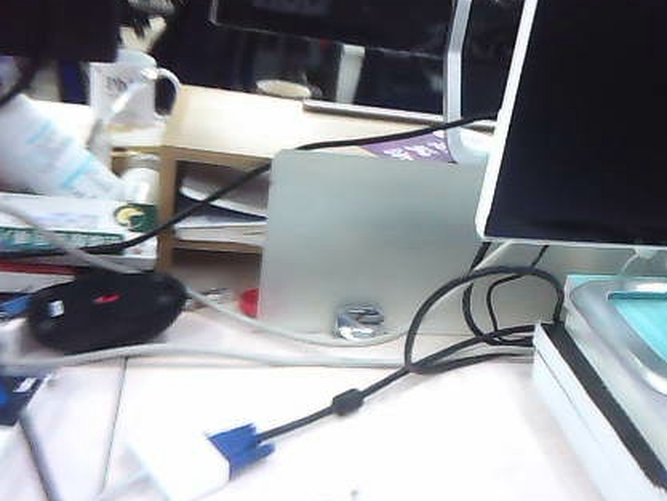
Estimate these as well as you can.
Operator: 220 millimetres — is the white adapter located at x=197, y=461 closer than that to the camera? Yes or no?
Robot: No.
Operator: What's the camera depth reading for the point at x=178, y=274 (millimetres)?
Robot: 682
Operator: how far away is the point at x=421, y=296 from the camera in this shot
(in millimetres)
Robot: 632
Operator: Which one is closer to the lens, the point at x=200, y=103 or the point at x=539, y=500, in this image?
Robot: point at x=539, y=500
